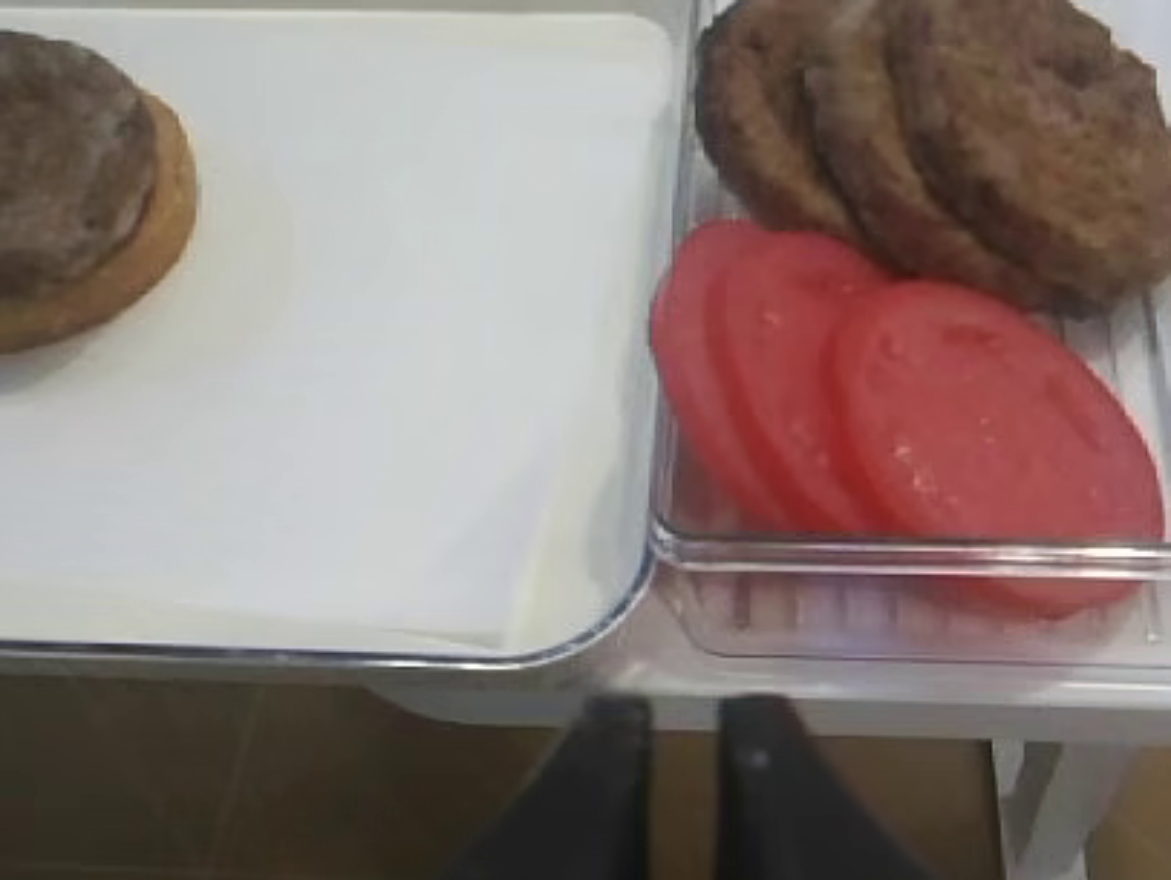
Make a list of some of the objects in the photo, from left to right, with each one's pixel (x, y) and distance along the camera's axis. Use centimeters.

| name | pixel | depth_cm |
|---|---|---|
| red tomato slice | [690, 295] | 28.7 |
| red tomato slice | [785, 301] | 29.8 |
| red tomato slice | [961, 416] | 29.9 |

